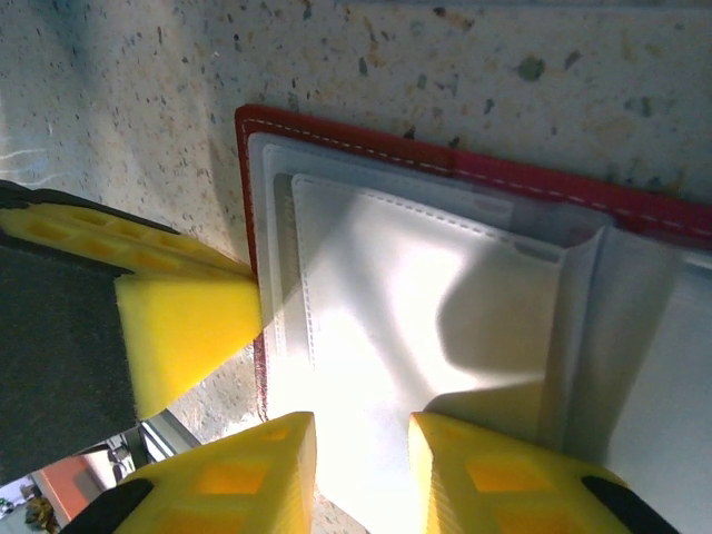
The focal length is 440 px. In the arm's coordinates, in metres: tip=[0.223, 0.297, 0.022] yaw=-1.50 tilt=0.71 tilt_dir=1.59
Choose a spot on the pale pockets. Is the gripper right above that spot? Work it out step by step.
Pale pockets: pixel (423, 289)
Spot straight below the gripper: (396, 404)
Error right in the image ≈ 0.006 m
Error up in the image ≈ 0.032 m
Image right, in the arm's axes = (cos(yaw), sin(yaw)) = (cos(-1.50), sin(-1.50)) = (0.071, -0.997)
Image up, in the arm's axes = (-sin(yaw), cos(yaw)) = (0.997, 0.071)
Move = error right × image right + error up × image up = 0.006 × (0.071, -0.997) + 0.032 × (0.997, 0.071) = (0.032, -0.004) m
Target = tip + move = (0.223, 0.297) + (0.032, -0.004) = (0.255, 0.293) m
Length of the move = √(0.032² + (-0.004)²) = 0.032 m
Lined up (within 0.02 m)? 0.032 ≥ 0.02, so no
